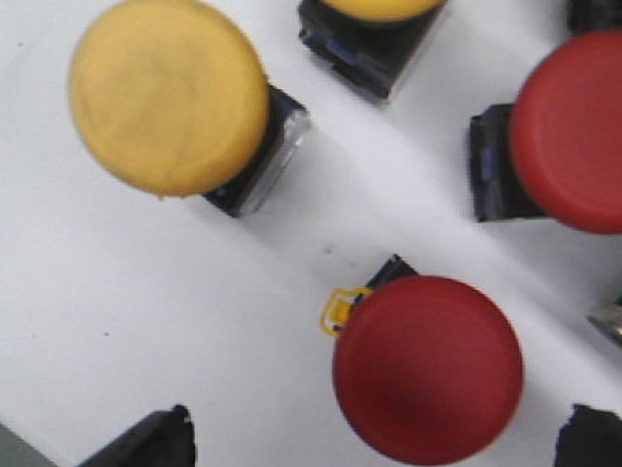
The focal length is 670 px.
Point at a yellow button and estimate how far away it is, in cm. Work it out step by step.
Location: (168, 83)
Edge pixels: (70, 98), (268, 98)
Size in the image = 268 - 70 = 198 px
Real size ≈ 3.7 cm
Depth = focal length × real size / size in the image = 670 × 3.7 / 198 = 12.5 cm
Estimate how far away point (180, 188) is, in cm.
13.1
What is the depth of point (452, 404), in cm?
13.3
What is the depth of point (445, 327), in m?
0.132
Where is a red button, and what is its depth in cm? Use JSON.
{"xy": [611, 133], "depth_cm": 12.8}
